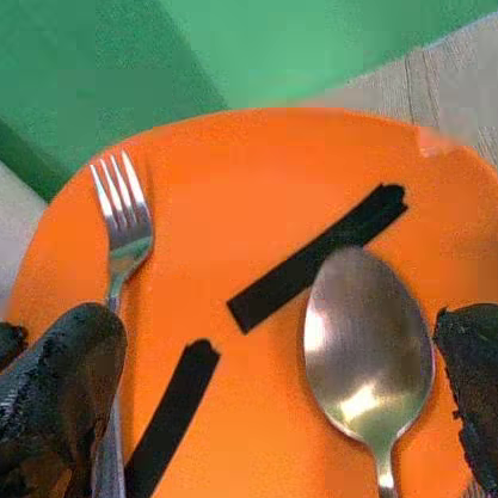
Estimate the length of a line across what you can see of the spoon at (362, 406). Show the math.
Physical size ≈ 3.3 cm
Endpoints: (322, 410), (426, 402)
Apparent size = √((426 − 322)² + (410 − 402)²) = 104 px
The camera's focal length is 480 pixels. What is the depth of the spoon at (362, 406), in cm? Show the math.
Distance = focal length × physical size / apparent size = 480 × 3.3 / 104 = 15.2 cm
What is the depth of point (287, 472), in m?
0.157
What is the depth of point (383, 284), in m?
0.169
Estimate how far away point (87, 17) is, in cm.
29.7
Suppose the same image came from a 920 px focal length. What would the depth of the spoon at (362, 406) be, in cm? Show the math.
Distance = focal length × physical size / apparent size = 920 × 3.3 / 104 = 29.2 cm
